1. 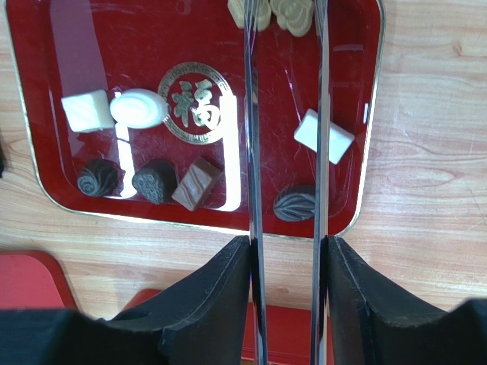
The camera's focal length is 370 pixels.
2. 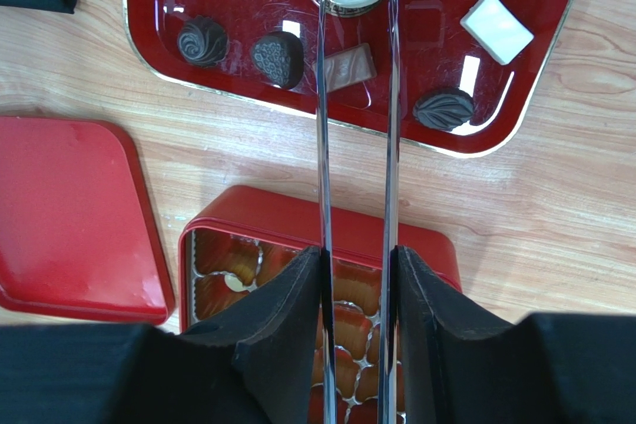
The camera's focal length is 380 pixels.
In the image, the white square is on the right.
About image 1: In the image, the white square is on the left.
